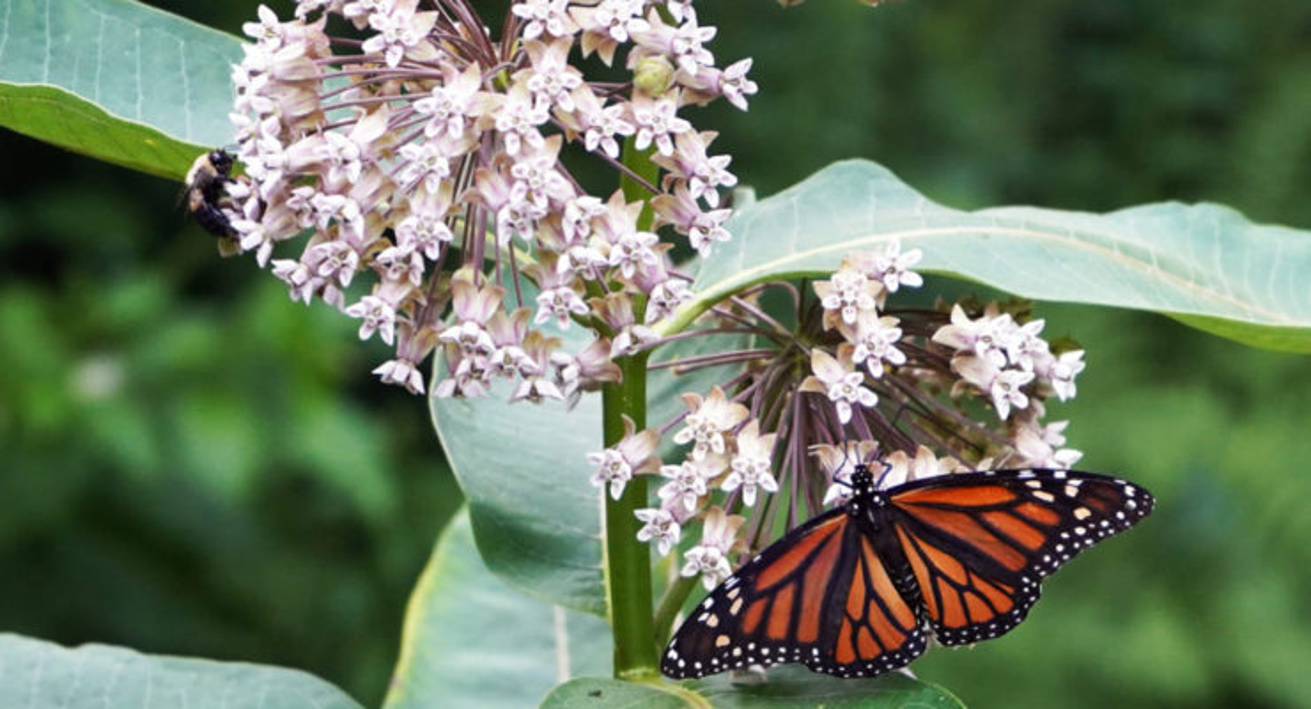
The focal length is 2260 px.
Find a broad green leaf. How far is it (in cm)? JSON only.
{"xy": [546, 477], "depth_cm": 47.0}
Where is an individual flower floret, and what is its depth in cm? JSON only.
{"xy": [624, 459], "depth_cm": 40.1}
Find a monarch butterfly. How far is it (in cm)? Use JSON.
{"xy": [902, 571], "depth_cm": 42.2}
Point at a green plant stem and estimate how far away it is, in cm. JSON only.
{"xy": [622, 511], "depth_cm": 41.7}
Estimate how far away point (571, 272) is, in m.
0.386
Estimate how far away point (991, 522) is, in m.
0.422
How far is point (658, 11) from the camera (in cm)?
39.8
